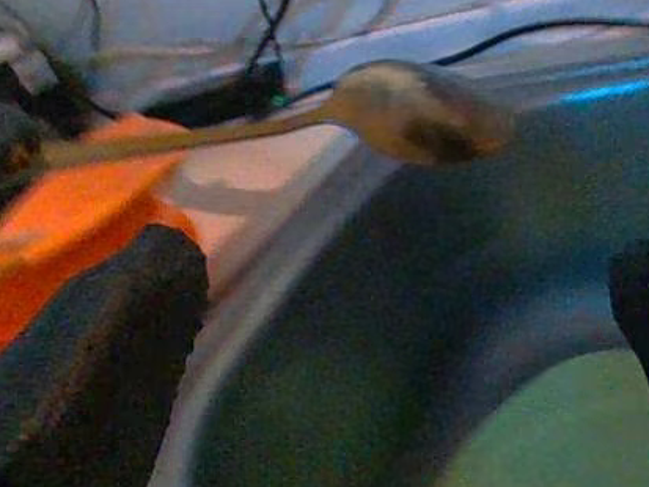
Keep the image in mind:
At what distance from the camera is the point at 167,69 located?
0.638 metres

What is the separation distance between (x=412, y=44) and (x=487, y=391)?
0.271m

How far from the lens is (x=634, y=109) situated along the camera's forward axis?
36.0cm

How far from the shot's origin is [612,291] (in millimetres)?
100

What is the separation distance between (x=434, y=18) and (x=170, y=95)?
27.4 centimetres

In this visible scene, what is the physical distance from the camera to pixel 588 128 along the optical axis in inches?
14.80

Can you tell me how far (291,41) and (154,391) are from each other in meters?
0.501

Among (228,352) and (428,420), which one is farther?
(428,420)

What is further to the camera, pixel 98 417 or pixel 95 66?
pixel 95 66

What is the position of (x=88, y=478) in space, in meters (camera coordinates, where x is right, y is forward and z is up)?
(-0.023, 0.067, -0.023)

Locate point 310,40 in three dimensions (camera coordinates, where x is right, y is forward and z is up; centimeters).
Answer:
(-1.1, 54.1, 17.7)

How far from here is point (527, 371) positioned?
0.409 m

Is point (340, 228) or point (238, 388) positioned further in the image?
point (340, 228)

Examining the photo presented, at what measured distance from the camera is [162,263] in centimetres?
8.8

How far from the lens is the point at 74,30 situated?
67.6 cm

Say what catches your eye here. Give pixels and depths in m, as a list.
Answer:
- spoon bowl [410, 113]: 0.187 m

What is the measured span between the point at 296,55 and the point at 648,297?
0.497 meters

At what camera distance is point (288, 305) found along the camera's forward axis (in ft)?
0.944
